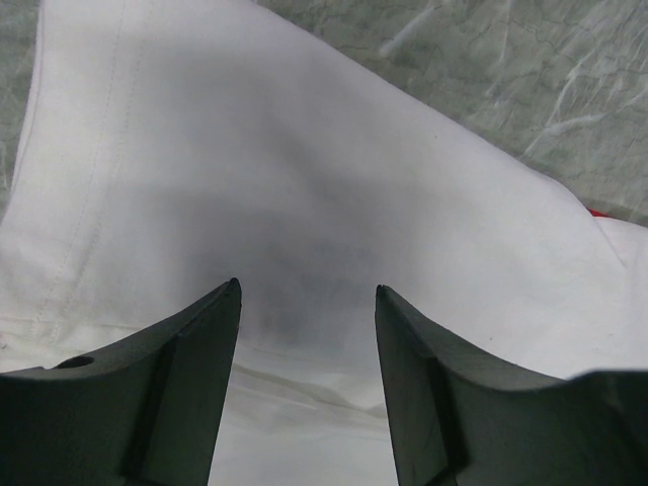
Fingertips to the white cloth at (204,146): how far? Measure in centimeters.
roughly 6.4 cm
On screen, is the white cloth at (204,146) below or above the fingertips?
above
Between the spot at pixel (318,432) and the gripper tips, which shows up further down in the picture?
the spot at pixel (318,432)
